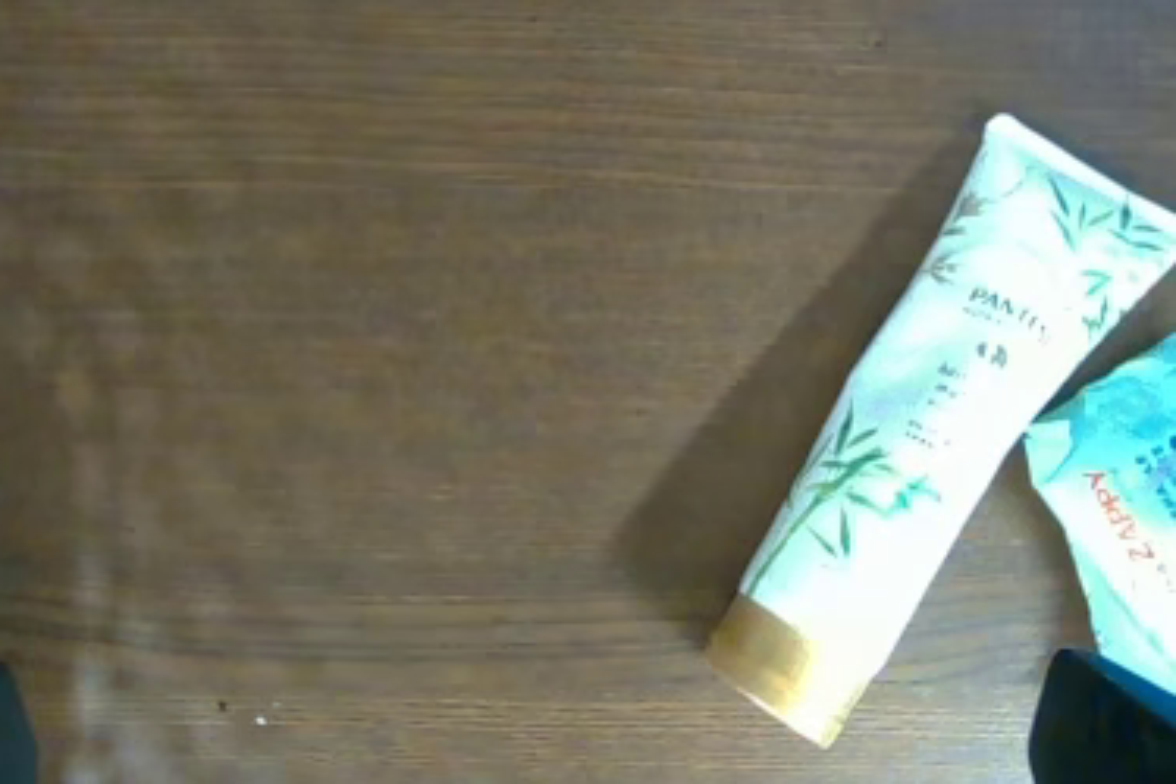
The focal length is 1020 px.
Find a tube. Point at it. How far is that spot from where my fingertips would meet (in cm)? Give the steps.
Where the fingertips would meet: pixel (529, 714), depth ≈ 9.5 cm
Tube: pixel (1055, 246), depth ≈ 33.1 cm
Ahead = object depth - fingertip depth = 33.1 - 9.5 = 23.6 cm
Right of the fingertips ≈ 16.9 cm
Down from the fingertips ≈ -6.9 cm
Distance = √(ahead² + right² + down²) = √(23.6² + 16.9² + (-6.9)²) = 29.8 cm
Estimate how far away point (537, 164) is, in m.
0.356
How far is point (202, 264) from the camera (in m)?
0.354
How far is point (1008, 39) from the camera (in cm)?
35.9
